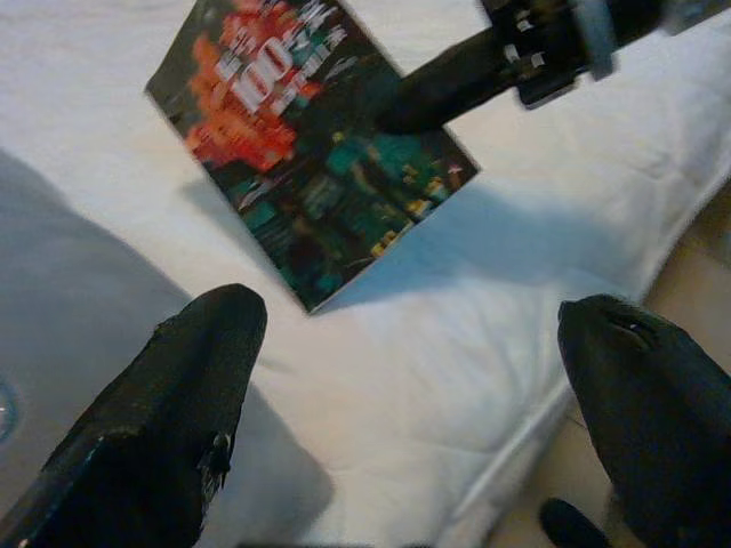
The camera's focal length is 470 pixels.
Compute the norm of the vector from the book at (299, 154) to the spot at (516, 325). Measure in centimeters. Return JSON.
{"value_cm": 19.8}
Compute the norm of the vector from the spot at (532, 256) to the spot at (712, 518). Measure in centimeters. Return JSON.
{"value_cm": 32.8}
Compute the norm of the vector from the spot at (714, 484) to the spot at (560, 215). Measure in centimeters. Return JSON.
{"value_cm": 36.5}
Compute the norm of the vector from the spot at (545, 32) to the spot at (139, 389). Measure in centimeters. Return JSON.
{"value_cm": 23.0}
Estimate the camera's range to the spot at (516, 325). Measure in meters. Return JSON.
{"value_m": 0.346}
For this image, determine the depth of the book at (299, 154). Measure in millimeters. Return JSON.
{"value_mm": 294}
